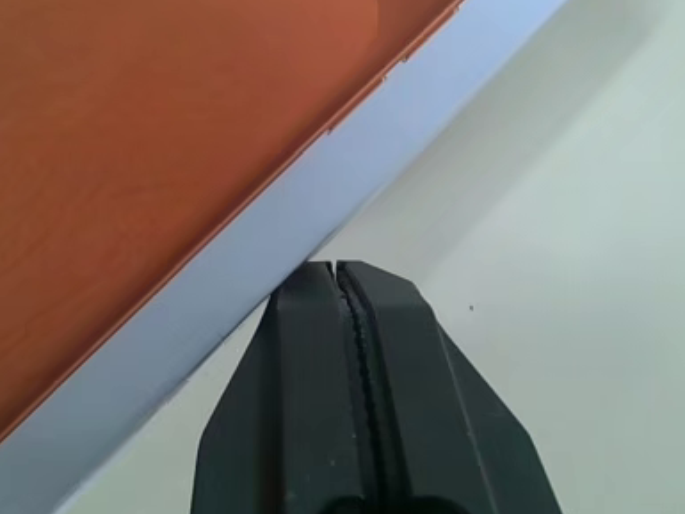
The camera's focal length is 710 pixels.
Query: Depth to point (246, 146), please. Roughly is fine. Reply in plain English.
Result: 9 centimetres.
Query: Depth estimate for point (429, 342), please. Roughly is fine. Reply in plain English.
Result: The depth is 8 centimetres.
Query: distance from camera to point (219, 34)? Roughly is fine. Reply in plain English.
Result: The camera is 9 centimetres from point (219, 34).
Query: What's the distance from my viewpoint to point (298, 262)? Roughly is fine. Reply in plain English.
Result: I'd estimate 9 centimetres.
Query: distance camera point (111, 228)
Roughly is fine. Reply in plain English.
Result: Maybe 9 centimetres.
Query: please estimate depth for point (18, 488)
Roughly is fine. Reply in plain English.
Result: The depth is 8 centimetres.
